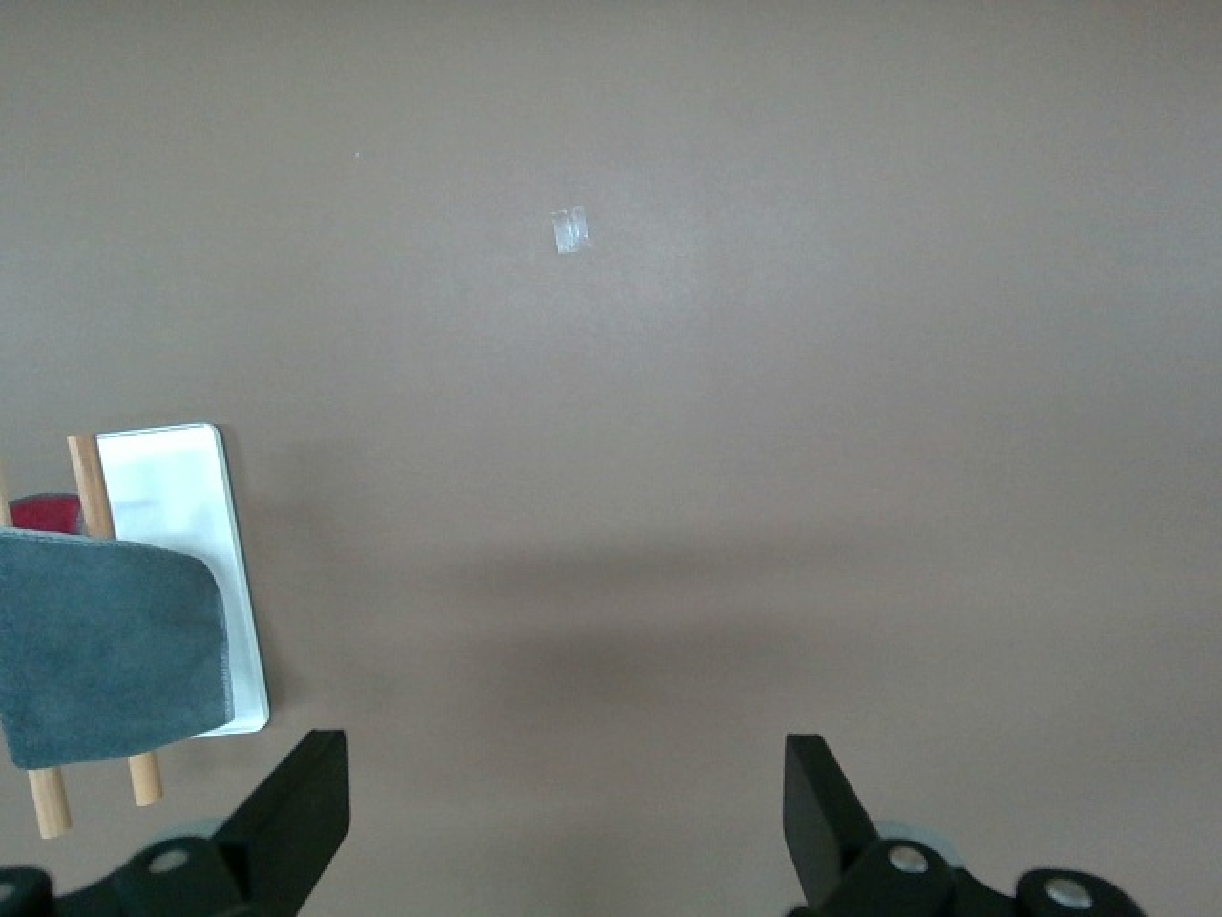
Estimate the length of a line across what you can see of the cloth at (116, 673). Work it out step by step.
True size ≈ 13.4 cm
Endpoints: (116, 541), (116, 757)
Size in pixels = 757 - 541 = 216 px
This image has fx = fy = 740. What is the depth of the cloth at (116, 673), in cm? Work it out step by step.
Depth = focal length * true size / size in pixels = 740 * 13.4 / 216 = 45.9 cm
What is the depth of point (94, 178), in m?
0.533
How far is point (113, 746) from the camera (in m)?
0.454
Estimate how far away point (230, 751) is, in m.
0.581
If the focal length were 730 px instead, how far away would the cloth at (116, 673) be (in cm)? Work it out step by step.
Depth = focal length * true size / size in pixels = 730 * 13.4 / 216 = 45.3 cm
